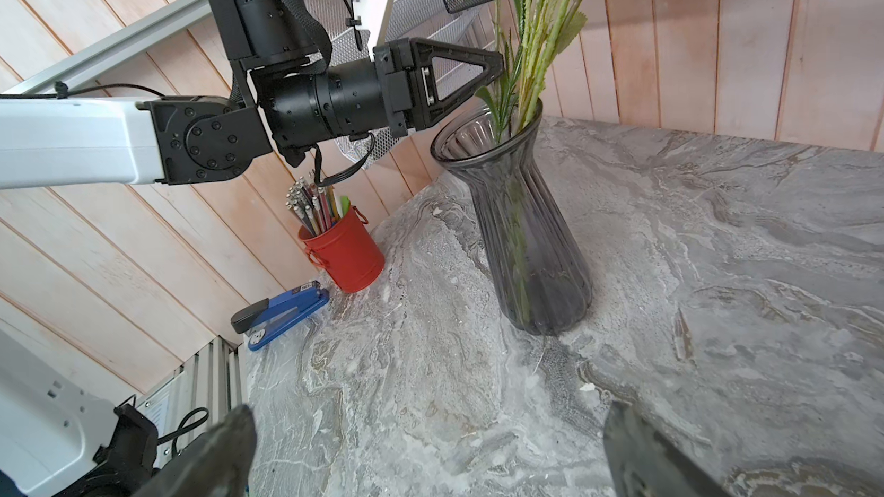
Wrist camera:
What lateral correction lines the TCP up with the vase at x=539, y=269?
right 9.7 centimeters
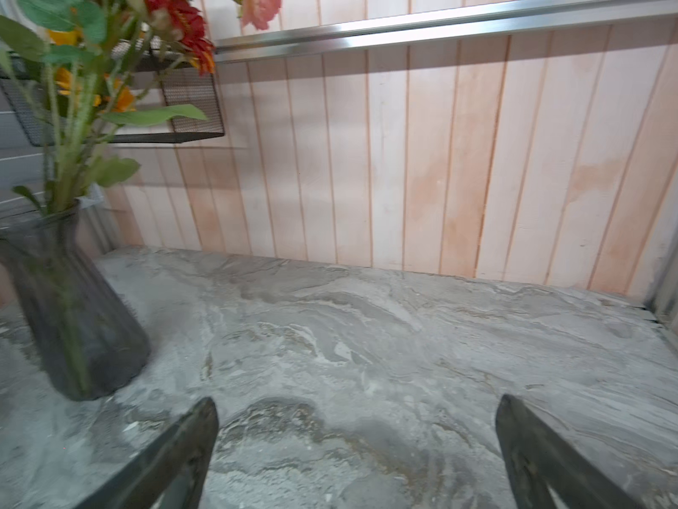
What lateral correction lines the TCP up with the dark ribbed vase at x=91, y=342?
left 31.9 centimeters
